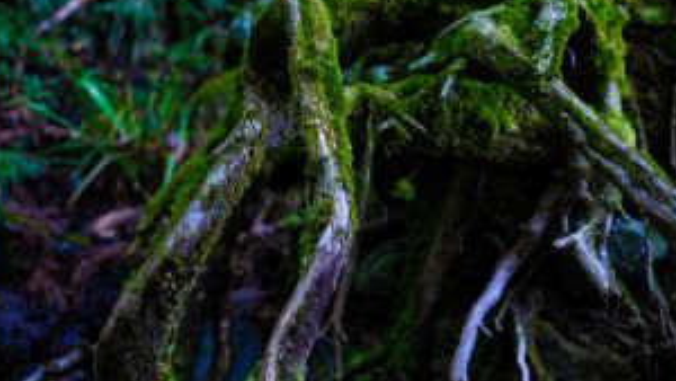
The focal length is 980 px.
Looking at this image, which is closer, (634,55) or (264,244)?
(634,55)

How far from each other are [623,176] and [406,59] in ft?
5.50

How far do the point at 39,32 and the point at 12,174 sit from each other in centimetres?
174

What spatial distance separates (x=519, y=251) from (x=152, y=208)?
4.75 feet

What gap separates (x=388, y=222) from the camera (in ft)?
16.4

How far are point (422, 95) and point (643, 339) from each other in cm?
126

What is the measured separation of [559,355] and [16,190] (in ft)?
11.7

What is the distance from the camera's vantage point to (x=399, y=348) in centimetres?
406

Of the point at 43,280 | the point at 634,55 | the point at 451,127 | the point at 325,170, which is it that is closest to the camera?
the point at 325,170

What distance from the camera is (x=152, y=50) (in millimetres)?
7405

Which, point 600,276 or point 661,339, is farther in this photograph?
point 661,339

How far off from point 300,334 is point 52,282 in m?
3.23

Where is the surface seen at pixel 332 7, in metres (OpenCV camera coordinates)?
(-0.02, -0.73, 3.96)

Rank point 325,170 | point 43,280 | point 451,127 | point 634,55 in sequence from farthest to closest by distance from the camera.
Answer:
point 43,280
point 634,55
point 451,127
point 325,170

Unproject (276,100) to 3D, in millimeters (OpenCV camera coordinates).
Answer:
(-200, -298, 3290)

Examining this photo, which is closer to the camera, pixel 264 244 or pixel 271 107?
pixel 271 107

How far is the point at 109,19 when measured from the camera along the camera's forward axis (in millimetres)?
7348

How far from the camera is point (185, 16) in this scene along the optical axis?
7.76m

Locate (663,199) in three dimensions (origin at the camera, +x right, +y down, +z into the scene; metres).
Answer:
(1.02, 0.03, 2.98)

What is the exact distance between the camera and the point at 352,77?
211 inches

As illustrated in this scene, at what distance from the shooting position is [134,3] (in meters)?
7.24

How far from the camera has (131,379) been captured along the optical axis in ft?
9.17

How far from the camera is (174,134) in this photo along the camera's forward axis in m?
6.59
